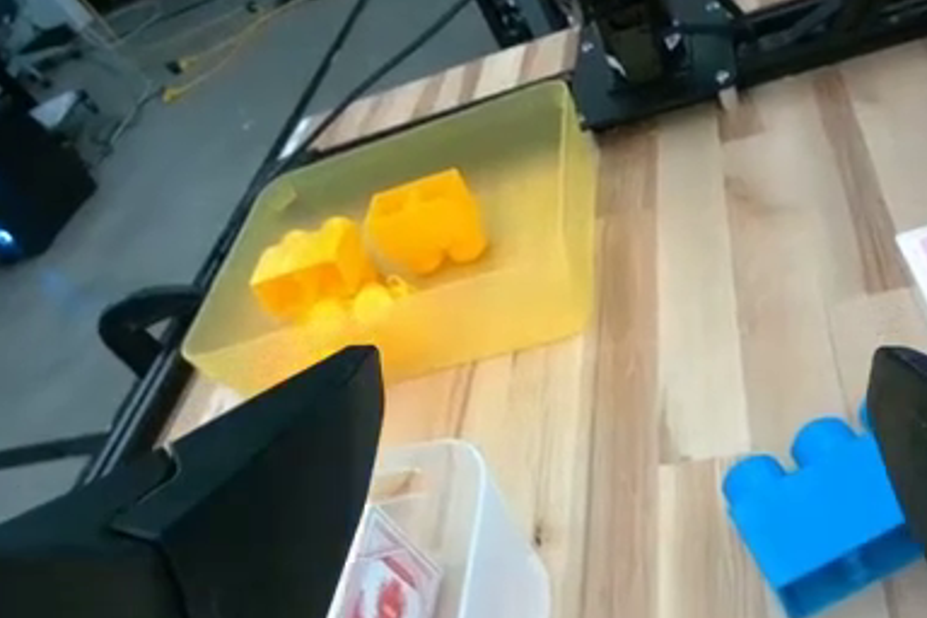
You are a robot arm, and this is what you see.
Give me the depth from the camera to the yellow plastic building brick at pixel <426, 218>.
Somewhere near 51.1 centimetres.
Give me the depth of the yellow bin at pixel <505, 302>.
Somewhere near 43.0 centimetres.
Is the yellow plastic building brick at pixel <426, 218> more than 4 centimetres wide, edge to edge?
Yes.
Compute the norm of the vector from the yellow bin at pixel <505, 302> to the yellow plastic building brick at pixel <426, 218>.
Approximately 11.2 centimetres.
